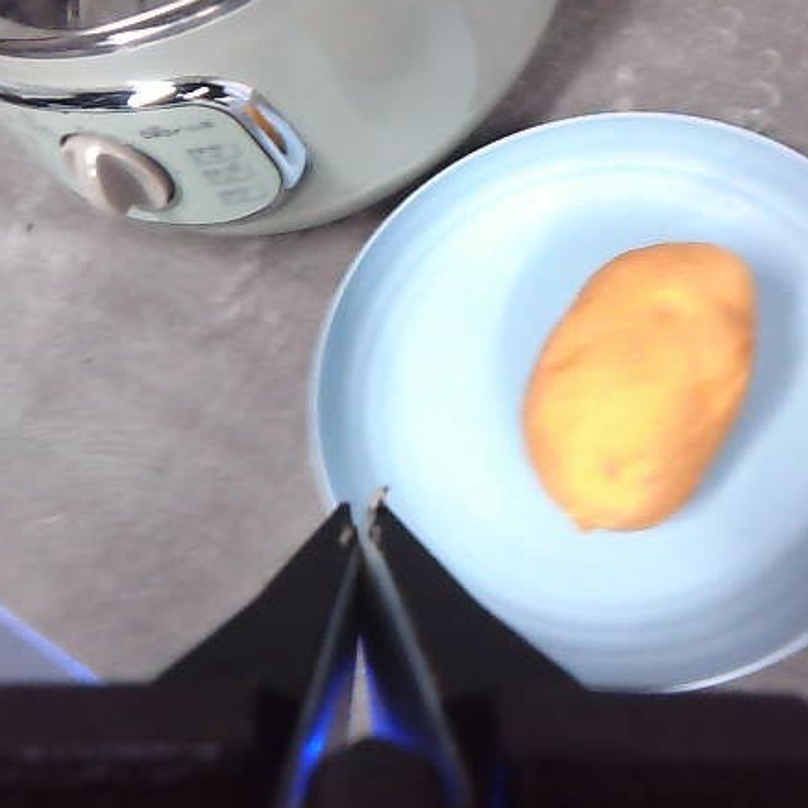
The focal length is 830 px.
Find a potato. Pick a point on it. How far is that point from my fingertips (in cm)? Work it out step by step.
Where the fingertips would meet: pixel (361, 524), depth: about 13.4 cm
Potato: pixel (636, 385), depth: about 23.8 cm
Forward = object depth - fingertip depth = 23.8 - 13.4 = 10.4 cm
Right of the fingertips: about 7.8 cm
Down from the fingertips: about -2.0 cm
Straight-line distance = sqrt(forward^2 + right^2 + down^2) = sqrt(10.4^2 + 7.8^2 + (-2.0)^2) = 13.2 cm
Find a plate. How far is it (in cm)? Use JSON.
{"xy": [805, 513], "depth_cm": 26.3}
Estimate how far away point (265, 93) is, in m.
0.26
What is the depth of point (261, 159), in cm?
27.7
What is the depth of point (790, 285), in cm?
28.7
